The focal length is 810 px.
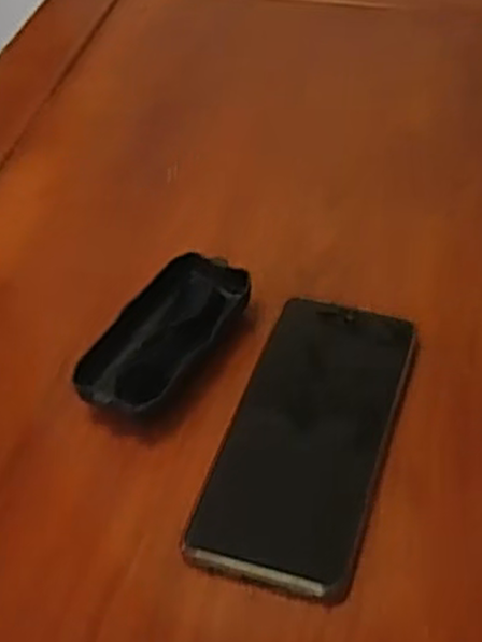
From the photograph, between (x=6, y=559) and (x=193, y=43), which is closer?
(x=6, y=559)

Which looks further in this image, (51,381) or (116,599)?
(51,381)

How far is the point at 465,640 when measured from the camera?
330mm

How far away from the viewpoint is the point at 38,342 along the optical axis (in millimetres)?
470

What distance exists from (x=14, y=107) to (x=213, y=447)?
14.32 inches

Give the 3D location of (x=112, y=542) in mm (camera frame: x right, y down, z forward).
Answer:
(-60, 103, 378)

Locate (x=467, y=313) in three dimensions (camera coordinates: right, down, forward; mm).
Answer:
(133, -4, 465)

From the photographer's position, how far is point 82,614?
13.98 inches

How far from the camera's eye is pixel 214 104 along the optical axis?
2.079ft

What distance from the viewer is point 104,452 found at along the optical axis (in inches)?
16.23

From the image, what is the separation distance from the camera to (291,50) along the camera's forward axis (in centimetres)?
70.5

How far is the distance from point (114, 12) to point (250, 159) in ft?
0.859

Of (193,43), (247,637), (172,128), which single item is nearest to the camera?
(247,637)

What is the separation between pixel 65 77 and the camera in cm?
66.6

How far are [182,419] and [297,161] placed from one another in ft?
0.780

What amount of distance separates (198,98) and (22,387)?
0.301 meters

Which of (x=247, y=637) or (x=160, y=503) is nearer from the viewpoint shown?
(x=247, y=637)

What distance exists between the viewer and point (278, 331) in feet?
1.450

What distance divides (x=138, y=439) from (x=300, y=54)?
41.9 centimetres

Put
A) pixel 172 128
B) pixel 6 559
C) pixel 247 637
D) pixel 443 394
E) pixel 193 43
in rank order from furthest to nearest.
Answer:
pixel 193 43
pixel 172 128
pixel 443 394
pixel 6 559
pixel 247 637

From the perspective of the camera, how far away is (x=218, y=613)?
348 millimetres

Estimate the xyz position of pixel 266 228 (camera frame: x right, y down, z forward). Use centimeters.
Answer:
(1.7, -6.0, 52.6)
